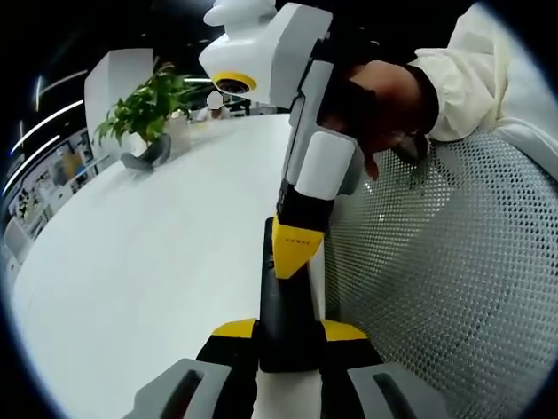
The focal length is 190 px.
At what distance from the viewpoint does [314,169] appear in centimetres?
7.6

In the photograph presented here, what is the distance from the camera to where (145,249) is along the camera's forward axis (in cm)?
18.9

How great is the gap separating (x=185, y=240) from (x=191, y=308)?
0.305 ft

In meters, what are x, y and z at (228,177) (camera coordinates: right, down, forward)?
(-0.094, -0.059, 0.336)

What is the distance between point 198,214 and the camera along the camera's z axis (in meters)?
0.24

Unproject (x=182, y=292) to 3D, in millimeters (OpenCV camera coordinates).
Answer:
(-90, 73, 143)

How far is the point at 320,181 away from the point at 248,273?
116mm

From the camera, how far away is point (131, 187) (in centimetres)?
36.5

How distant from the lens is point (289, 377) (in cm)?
8.2

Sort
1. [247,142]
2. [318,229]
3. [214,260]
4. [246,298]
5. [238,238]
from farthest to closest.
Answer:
[247,142] > [238,238] > [214,260] > [246,298] > [318,229]

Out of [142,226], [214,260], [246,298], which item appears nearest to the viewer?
[246,298]

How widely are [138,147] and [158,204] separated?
41.2 centimetres

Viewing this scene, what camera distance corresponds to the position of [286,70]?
0.257 feet

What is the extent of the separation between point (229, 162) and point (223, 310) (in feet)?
1.11

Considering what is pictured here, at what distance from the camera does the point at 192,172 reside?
38.1cm

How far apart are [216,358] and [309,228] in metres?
0.08

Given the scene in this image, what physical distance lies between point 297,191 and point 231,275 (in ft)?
0.38

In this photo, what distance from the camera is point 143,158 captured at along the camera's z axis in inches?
17.89

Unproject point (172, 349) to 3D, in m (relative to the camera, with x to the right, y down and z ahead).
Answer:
(-0.085, 0.104, 0.097)

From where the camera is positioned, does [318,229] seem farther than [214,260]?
No

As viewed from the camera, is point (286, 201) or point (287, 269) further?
point (287, 269)

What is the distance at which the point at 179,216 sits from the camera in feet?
0.80

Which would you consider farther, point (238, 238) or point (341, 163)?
point (238, 238)
